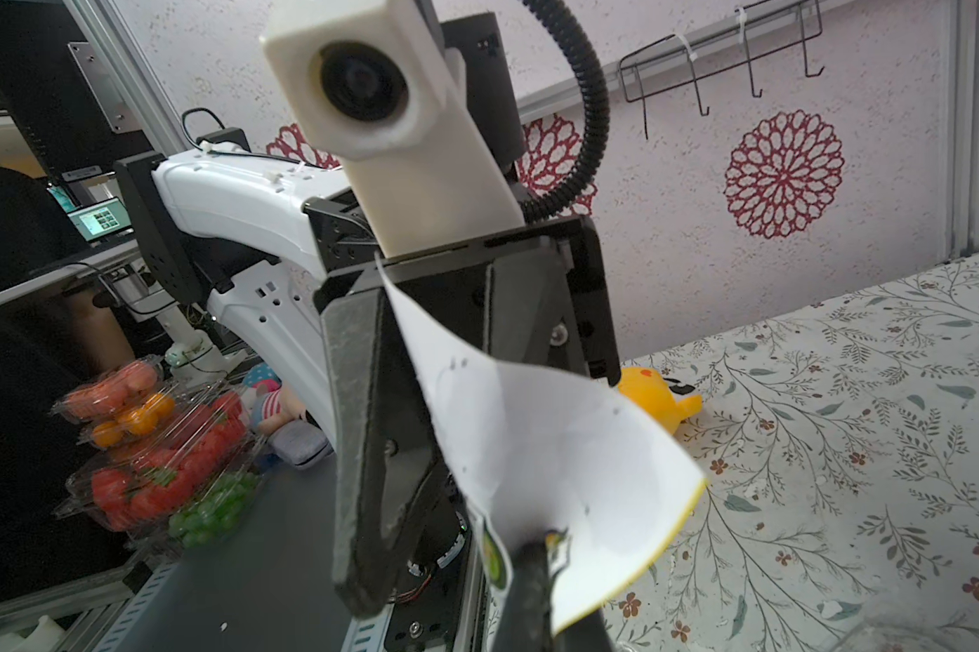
The distance from the gripper fingertips to the yellow duck toy is what? A rough figure will do.
44 centimeters.

